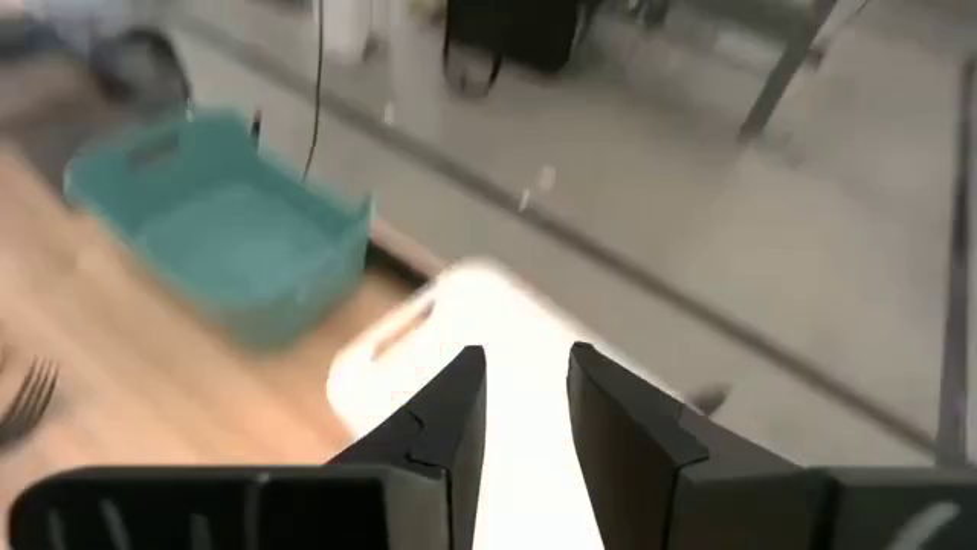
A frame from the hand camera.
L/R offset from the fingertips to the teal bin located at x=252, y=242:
21 centimetres left
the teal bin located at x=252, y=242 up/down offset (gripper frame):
7 centimetres down
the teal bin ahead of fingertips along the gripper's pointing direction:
32 centimetres
